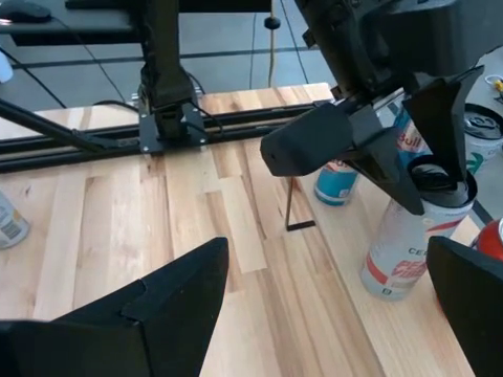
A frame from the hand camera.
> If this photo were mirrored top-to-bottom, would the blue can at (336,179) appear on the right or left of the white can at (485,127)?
Left.
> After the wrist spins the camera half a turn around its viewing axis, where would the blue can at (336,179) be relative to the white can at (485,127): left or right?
Right.
